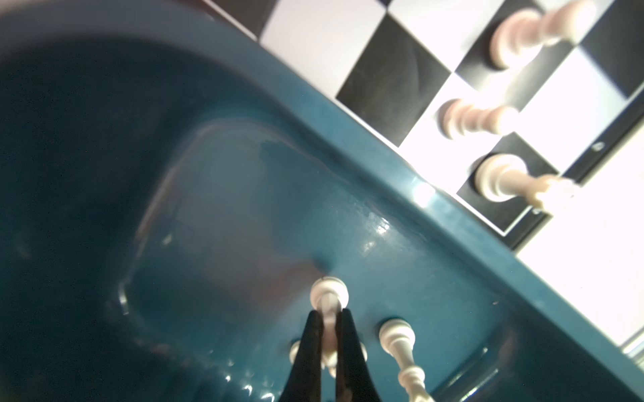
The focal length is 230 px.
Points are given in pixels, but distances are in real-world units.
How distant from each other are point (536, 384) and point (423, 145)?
0.462 ft

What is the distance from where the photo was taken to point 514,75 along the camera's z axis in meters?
0.084

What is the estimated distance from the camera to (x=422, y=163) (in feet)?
0.304

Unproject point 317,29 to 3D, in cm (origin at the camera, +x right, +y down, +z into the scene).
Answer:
(-0.2, -5.5, 7.8)

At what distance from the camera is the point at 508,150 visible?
9.2cm

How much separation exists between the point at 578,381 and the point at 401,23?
16.4 centimetres

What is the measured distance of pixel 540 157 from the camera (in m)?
0.093

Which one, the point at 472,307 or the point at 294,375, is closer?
the point at 294,375

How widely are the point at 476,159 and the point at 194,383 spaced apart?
0.601 ft

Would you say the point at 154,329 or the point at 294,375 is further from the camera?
the point at 154,329

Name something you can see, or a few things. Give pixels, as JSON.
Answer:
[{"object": "teal plastic tray", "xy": [383, 194]}]

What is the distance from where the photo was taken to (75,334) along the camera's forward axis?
100 millimetres

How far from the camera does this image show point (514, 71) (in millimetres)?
83

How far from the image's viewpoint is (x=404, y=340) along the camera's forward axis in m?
0.124

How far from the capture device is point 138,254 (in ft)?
0.370

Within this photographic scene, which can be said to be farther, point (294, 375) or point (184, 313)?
point (184, 313)

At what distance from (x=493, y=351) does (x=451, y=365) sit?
2.6cm

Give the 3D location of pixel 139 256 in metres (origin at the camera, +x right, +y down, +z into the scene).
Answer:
(-0.093, 0.027, 0.114)
